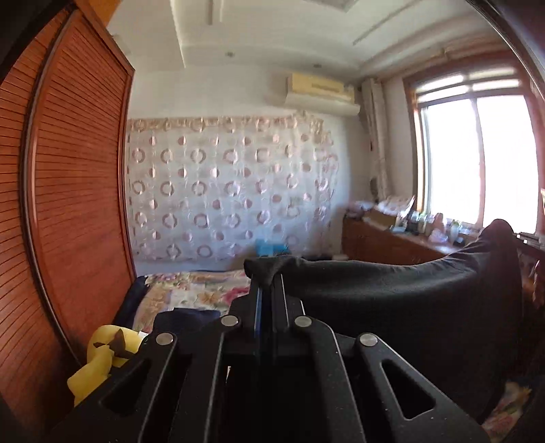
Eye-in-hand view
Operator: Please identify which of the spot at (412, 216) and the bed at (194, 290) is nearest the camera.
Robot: The bed at (194, 290).
